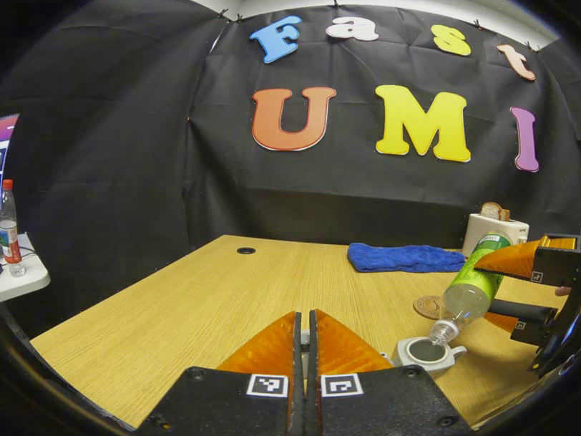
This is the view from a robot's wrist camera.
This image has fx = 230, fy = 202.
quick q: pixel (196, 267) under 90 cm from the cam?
Yes
